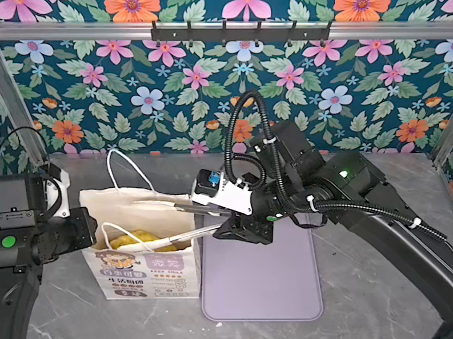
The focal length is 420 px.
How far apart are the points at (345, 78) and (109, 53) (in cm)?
59.2
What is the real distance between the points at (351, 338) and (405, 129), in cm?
63.4
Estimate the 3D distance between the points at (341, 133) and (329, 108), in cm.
10.5
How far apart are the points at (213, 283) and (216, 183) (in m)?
0.44
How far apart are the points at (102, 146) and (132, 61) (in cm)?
31.8
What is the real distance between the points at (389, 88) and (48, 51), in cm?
86.3
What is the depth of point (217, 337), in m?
0.90
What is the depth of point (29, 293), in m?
0.50
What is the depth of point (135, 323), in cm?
92.2
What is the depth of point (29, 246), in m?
0.51
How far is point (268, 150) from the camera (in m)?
0.56
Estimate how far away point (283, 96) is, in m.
1.11
